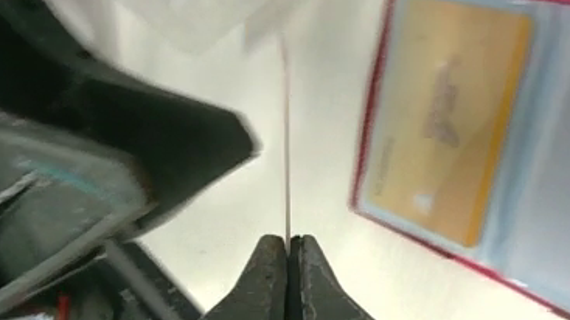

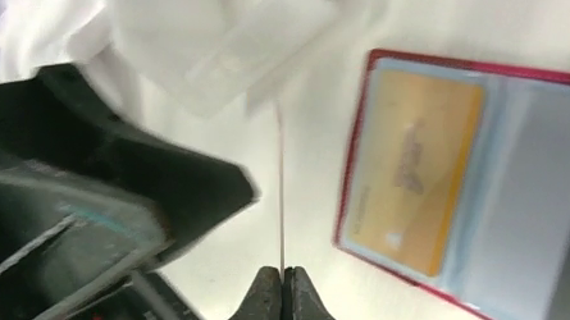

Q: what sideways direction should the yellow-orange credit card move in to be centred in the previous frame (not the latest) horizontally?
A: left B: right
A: A
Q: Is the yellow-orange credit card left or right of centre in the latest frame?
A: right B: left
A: A
